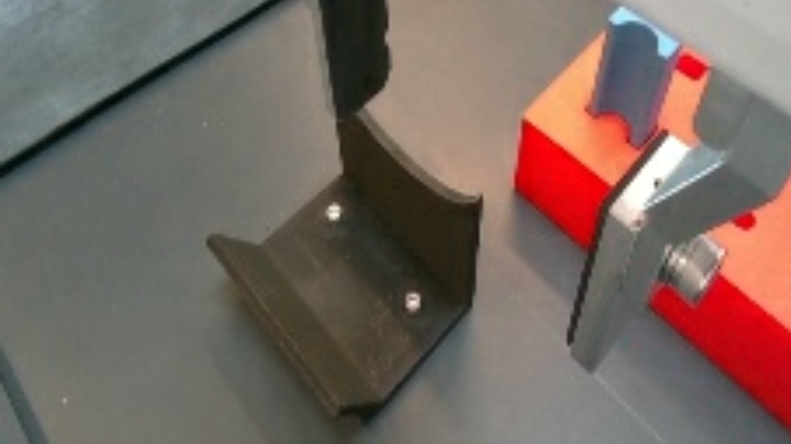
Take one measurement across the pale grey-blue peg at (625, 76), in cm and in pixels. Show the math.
Actual size ≈ 4.0 cm
Edges: (601, 68), (667, 90)
Apparent size = √((667 - 601)² + (90 - 68)²) = 70 px
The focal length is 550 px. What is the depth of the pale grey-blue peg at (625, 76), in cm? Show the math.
Depth = focal length · actual size / apparent size = 550 · 4.0 / 70 = 31.4 cm
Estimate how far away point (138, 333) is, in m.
0.332
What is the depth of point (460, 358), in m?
0.328
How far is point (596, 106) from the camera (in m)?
0.345
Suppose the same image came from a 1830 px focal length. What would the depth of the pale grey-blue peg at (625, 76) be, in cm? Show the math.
Depth = focal length · actual size / apparent size = 1830 · 4.0 / 70 = 104.6 cm
